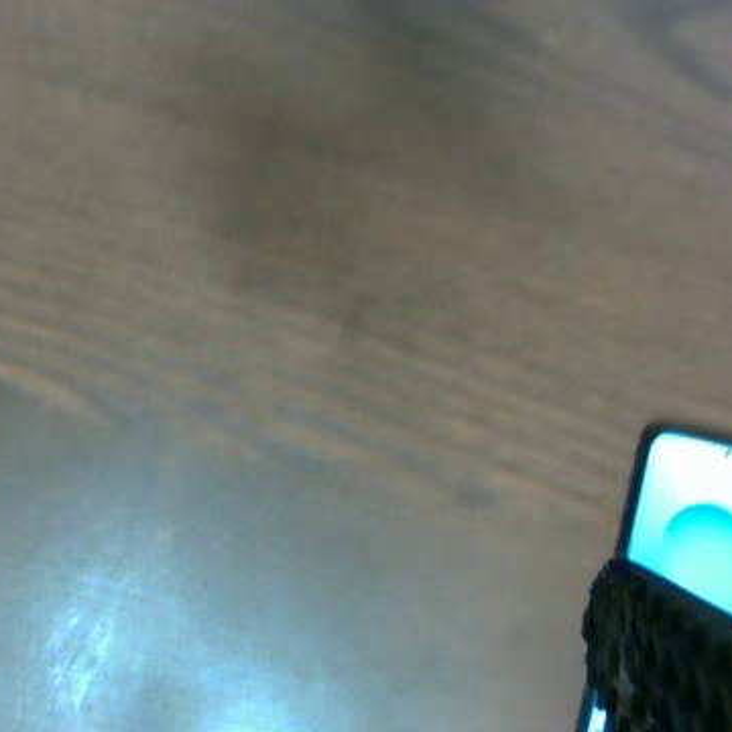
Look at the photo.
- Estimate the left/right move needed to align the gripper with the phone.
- Right by 0.201 metres
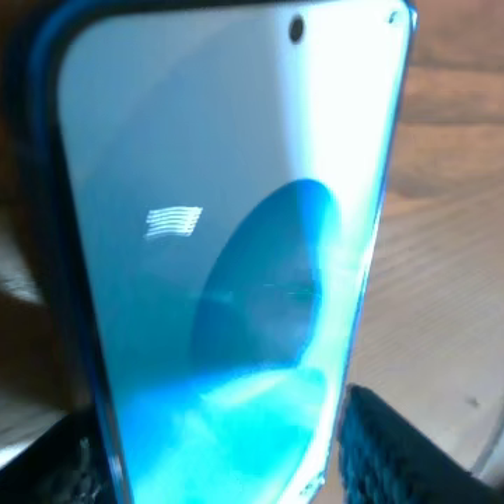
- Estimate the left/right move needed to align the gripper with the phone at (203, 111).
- Left by 0.003 metres
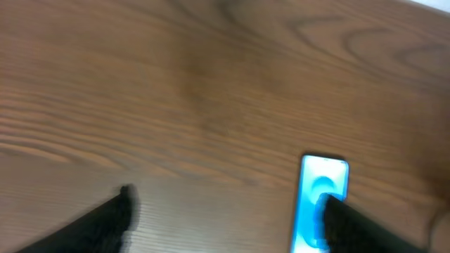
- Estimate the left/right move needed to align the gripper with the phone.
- Right by 0.145 metres
